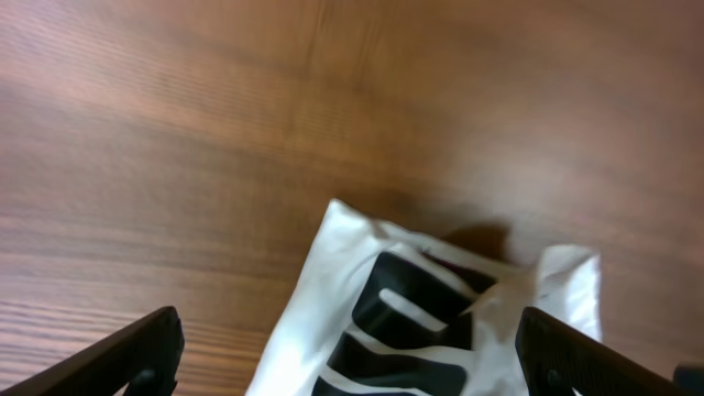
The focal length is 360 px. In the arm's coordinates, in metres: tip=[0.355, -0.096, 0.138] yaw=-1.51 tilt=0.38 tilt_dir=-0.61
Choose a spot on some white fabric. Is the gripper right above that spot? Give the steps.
White fabric: pixel (294, 344)
Spot straight below the gripper: (296, 214)
Error right in the image: about -0.004 m
Error up in the image: about -0.084 m
Image right, in the arm's axes = (cos(yaw), sin(yaw)) = (cos(-1.51), sin(-1.51)) = (0.061, -0.998)
Image up, in the arm's axes = (-sin(yaw), cos(yaw)) = (0.998, 0.061)
Move = error right * image right + error up * image up = -0.004 * (0.061, -0.998) + (-0.084) * (0.998, 0.061) = (-0.084, -0.001) m
Target = tip + move = (0.355, -0.096) + (-0.084, -0.001) = (0.271, -0.097) m
Distance to move = sqrt((-0.084)^2 + (-0.001)^2) = 0.084 m
Lined up (within 0.02 m)? 0.084 >= 0.02, so no
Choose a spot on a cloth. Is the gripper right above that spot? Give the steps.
Cloth: pixel (397, 326)
Spot straight below the gripper: (296, 214)
Error right in the image: about 0.054 m
Error up in the image: about -0.059 m
Image right, in the arm's axes = (cos(yaw), sin(yaw)) = (cos(-1.51), sin(-1.51)) = (0.061, -0.998)
Image up, in the arm's axes = (-sin(yaw), cos(yaw)) = (0.998, 0.061)
Move = error right * image right + error up * image up = 0.054 * (0.061, -0.998) + (-0.059) * (0.998, 0.061) = (-0.056, -0.057) m
Target = tip + move = (0.355, -0.096) + (-0.056, -0.057) = (0.299, -0.153) m
Distance to move = sqrt((-0.056)^2 + (-0.057)^2) = 0.080 m
Lined up (within 0.02 m)? 0.080 >= 0.02, so no
